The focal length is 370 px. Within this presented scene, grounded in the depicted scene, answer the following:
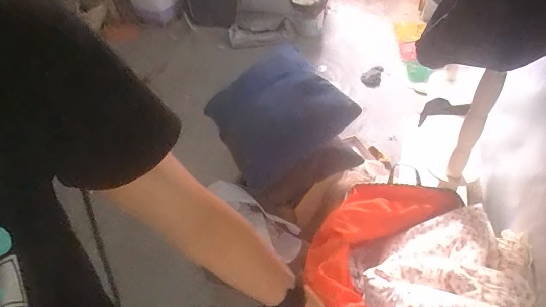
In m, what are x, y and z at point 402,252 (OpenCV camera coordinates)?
(0.434, 0.330, 1.223)

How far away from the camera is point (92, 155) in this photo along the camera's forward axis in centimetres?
31.4

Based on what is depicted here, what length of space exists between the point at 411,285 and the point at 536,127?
33.71 inches

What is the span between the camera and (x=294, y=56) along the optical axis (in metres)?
1.610

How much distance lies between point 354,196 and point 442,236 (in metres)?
0.326

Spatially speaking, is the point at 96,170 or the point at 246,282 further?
the point at 246,282

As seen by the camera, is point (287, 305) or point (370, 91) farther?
point (370, 91)

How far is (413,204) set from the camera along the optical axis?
1331mm

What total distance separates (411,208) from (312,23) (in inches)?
68.78

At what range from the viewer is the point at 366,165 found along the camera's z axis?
5.503ft

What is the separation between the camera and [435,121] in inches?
63.92

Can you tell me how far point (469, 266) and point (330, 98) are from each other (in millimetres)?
726

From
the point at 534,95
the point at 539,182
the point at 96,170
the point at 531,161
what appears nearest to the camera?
the point at 96,170

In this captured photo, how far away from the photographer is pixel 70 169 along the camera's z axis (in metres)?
0.313

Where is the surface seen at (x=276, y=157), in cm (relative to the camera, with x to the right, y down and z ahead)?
(1.5, 1.7, 160.8)

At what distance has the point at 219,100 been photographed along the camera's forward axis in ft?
5.601

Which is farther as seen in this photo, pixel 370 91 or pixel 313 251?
pixel 370 91

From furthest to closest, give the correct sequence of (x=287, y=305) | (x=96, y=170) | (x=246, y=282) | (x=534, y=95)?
(x=534, y=95) → (x=287, y=305) → (x=246, y=282) → (x=96, y=170)

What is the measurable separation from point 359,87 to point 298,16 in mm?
843

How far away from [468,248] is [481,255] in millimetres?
42

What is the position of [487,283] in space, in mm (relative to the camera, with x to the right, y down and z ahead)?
(587, 358, 1003)

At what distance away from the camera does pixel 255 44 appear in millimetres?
2821

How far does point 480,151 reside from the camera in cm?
168.6
